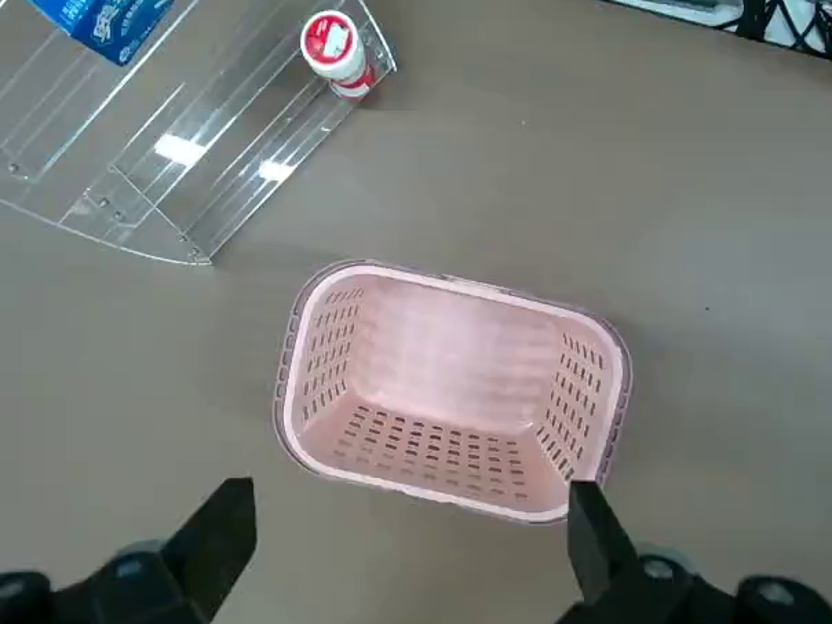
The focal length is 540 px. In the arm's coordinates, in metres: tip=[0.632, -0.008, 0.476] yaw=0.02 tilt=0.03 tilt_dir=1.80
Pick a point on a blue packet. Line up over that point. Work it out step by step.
Blue packet: pixel (97, 6)
Going straight down, the gripper lands at: (445, 320)
Offset right in the image ≈ -0.229 m
Offset up in the image ≈ 0.241 m
Image right, in the arm's axes = (cos(yaw), sin(yaw)) = (cos(0.02), sin(0.02)) = (1.000, 0.020)
Image up, in the arm's axes = (-sin(yaw), cos(yaw)) = (-0.020, 1.000)
Move = offset right · image right + offset up · image up = -0.229 · (1.000, 0.020) + 0.241 · (-0.020, 1.000) = (-0.234, 0.236) m
New position = tip + move = (0.632, -0.008) + (-0.234, 0.236) = (0.398, 0.228) m
Distance to move = √((-0.234)² + 0.236²) = 0.332 m
Lined up already (within 0.02 m)? 0.332 ≥ 0.02, so no
